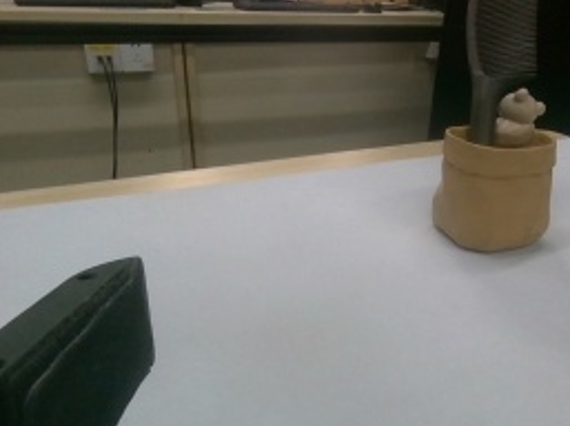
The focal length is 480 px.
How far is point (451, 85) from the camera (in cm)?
142.0
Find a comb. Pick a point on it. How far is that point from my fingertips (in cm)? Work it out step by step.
Where the fingertips would meet: at (369, 276), depth ≈ 11.4 cm
Comb: at (500, 69), depth ≈ 34.3 cm
Ahead = object depth − fingertip depth = 34.3 − 11.4 = 22.9 cm
Right of the fingertips ≈ 11.3 cm
Down from the fingertips ≈ -13.2 cm
Straight-line distance = √(ahead² + right² + down²) = √(22.9² + 11.3² + (-13.2)²) = 28.7 cm
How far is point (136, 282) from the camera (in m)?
0.087
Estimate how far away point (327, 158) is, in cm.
57.5
